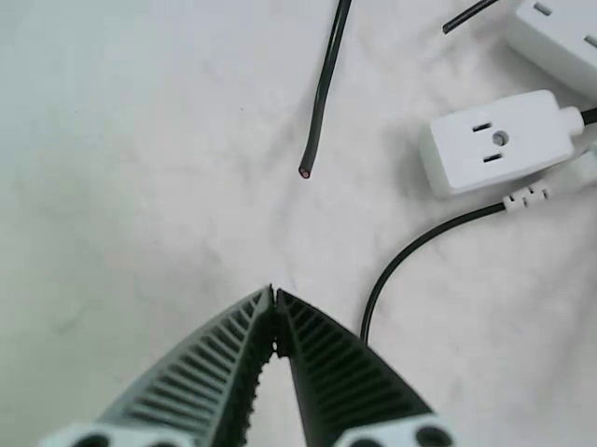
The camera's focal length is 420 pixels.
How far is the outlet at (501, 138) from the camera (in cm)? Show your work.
Actual size ≈ 2.9 cm
Edges: (492, 103), (513, 179)
Size in the image = √((513 - 492)² + (179 - 103)²) = 79 px
Depth = focal length · actual size / size in the image = 420 · 2.9 / 79 = 15.4 cm
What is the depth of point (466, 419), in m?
0.16
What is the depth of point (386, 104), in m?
0.18
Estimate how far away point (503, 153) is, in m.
0.15
